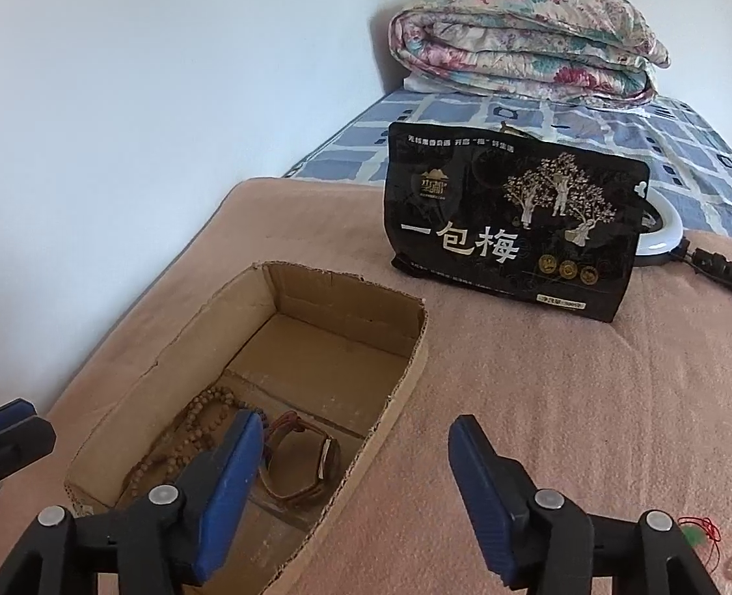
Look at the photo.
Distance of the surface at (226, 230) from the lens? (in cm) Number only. 51
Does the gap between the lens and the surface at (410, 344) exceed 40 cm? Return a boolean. false
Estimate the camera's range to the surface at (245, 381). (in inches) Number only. 13
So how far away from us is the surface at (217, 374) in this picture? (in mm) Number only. 327
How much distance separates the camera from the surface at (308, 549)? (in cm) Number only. 18
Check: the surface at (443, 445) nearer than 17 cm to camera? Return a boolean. false
